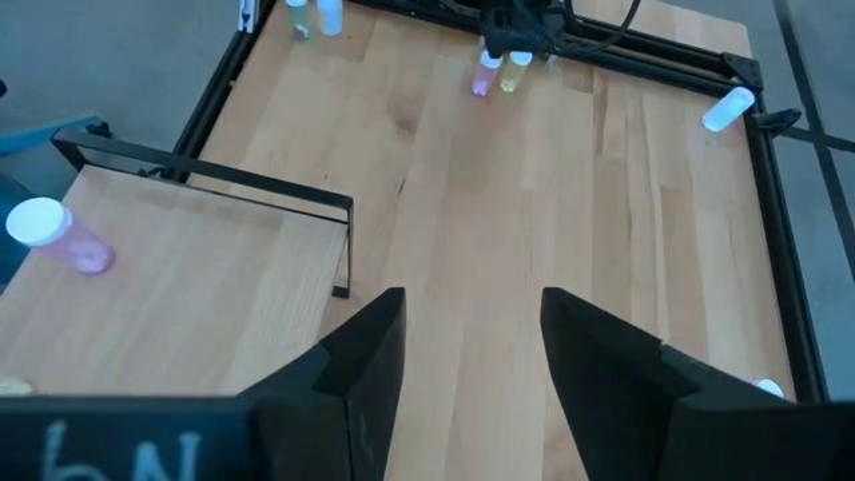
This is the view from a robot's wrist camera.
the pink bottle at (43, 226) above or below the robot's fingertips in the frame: Above.
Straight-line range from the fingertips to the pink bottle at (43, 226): 0.249 m.
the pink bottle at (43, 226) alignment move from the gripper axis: Left 0.218 m, down 0.020 m.
